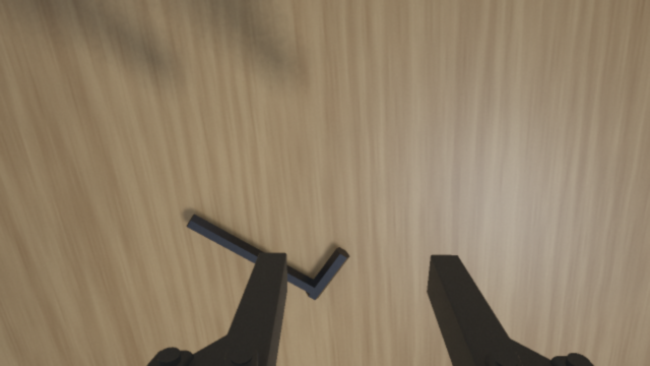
deeper of the hex key at [252, 252] and the point at [377, 12]: the hex key at [252, 252]
the point at [327, 155] observed depth: 24 cm
sensor-to-point at [206, 246] distance: 26 cm
the point at [414, 65] distance to camera: 22 cm
real distance the point at [414, 65] to the hex key at [252, 252]: 13 cm
the point at [323, 107] or the point at [4, 356] farther away: the point at [4, 356]
the point at [185, 266] camera range: 26 cm
